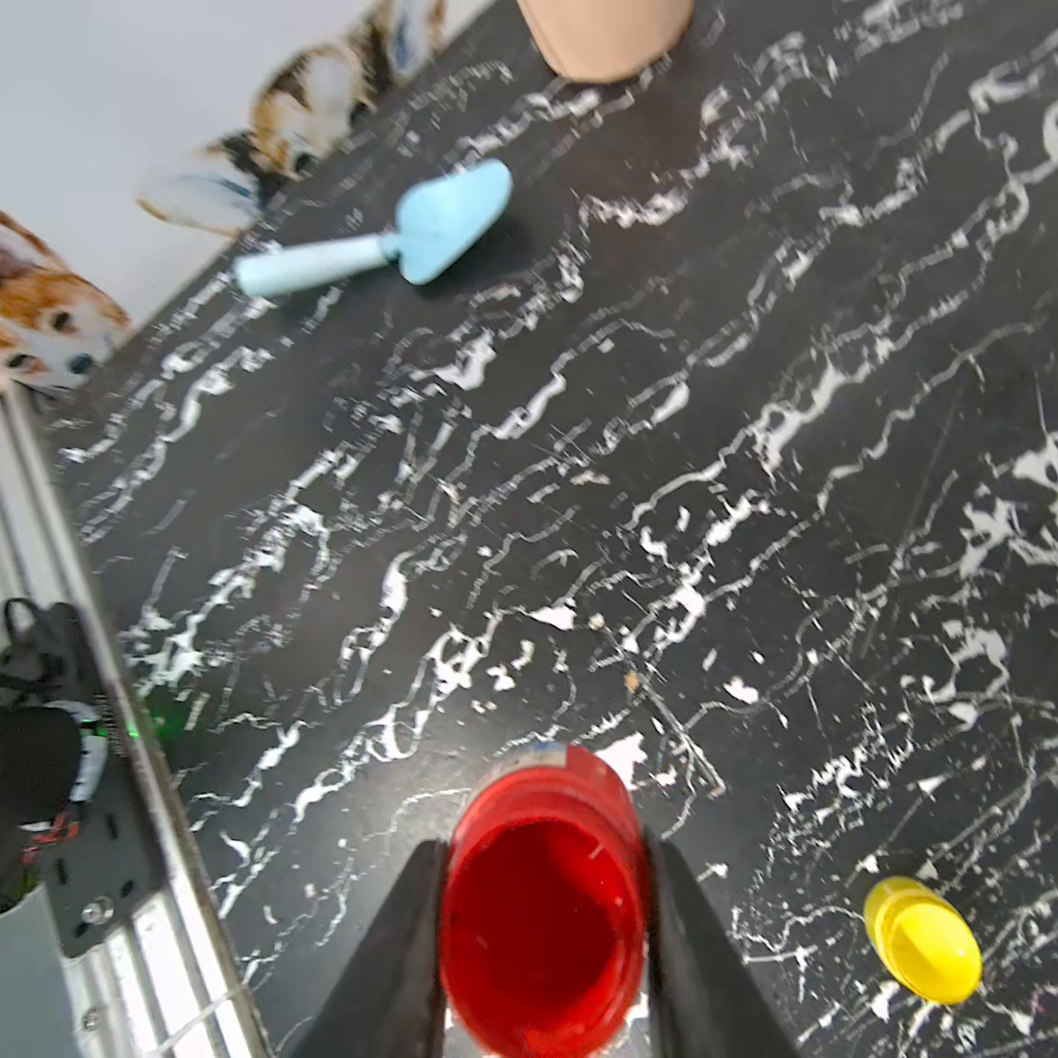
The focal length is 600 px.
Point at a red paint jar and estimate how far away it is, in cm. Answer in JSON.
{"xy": [542, 934], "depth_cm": 8.4}
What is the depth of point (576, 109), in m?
0.404
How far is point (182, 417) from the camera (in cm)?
43.4
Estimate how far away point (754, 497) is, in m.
0.307
